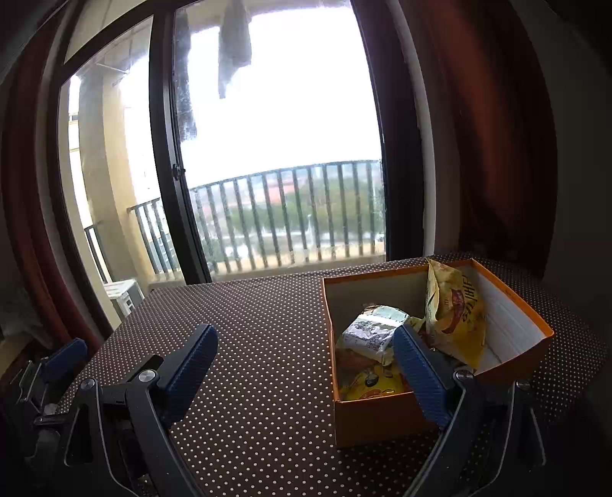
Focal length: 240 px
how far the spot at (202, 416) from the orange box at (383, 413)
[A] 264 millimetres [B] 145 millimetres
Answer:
A
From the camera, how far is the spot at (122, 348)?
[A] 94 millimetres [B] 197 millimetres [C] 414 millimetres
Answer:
C
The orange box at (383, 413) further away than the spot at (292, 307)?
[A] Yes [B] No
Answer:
B
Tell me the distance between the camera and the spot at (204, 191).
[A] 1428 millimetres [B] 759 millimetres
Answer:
B
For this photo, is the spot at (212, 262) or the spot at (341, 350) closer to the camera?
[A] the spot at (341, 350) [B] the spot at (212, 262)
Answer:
A
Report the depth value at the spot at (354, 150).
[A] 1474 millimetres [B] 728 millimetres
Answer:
B
